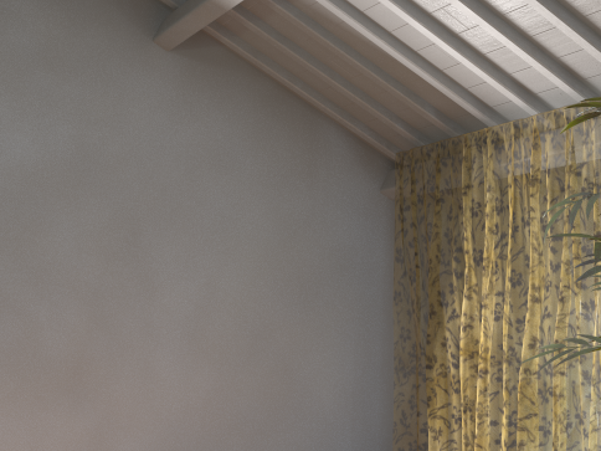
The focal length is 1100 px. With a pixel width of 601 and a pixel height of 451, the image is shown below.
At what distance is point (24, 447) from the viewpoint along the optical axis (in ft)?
22.9

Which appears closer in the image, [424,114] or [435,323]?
[424,114]

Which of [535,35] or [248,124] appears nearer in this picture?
[535,35]

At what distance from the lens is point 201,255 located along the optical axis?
760 centimetres

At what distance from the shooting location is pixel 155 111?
754cm

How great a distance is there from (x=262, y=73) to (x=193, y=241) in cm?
132

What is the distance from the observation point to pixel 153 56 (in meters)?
7.57

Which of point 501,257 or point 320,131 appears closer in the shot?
point 320,131

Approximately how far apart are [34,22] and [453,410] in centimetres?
1047

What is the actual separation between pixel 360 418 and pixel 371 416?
0.10 meters

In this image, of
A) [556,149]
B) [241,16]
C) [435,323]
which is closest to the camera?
[241,16]

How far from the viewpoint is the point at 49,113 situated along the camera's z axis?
7226mm

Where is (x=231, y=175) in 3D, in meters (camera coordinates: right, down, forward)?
(-0.48, -0.34, 7.74)

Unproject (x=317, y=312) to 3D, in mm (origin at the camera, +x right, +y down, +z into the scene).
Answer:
(122, 629, 7939)

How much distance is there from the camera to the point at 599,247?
3264 mm

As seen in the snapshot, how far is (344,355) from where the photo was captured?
801 centimetres

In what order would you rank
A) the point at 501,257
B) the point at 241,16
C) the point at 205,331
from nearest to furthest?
the point at 241,16 → the point at 205,331 → the point at 501,257

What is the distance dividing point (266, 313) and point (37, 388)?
1660mm

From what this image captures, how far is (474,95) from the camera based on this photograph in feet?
22.2

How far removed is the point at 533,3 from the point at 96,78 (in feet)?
10.3

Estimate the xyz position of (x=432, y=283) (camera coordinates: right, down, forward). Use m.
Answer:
(3.17, 1.40, 26.27)

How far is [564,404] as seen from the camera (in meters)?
20.8

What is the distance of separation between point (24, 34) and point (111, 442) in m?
2.70
